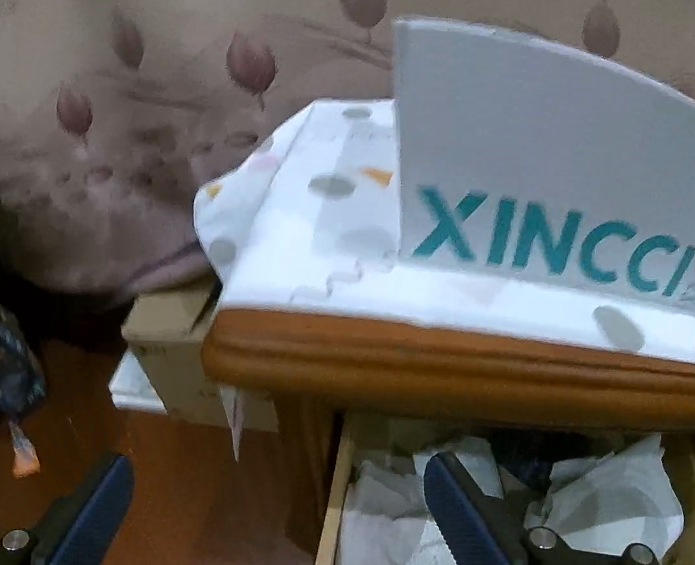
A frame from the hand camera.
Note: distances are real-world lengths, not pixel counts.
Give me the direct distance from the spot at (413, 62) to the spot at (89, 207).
About 60.1 centimeters.

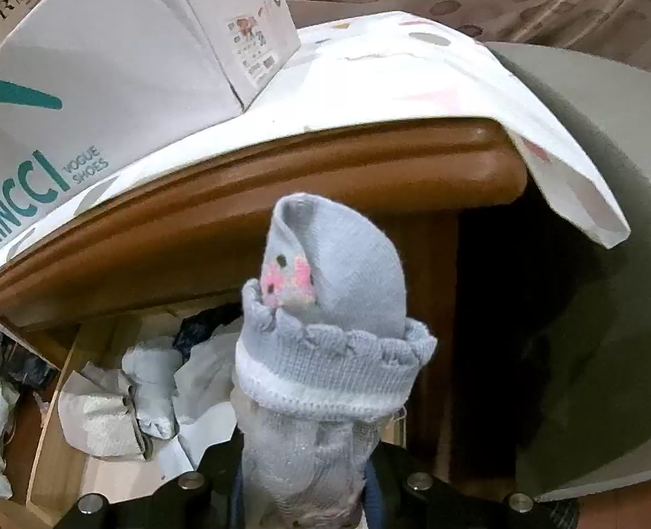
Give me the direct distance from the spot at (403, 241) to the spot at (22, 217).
About 27.0 centimeters.

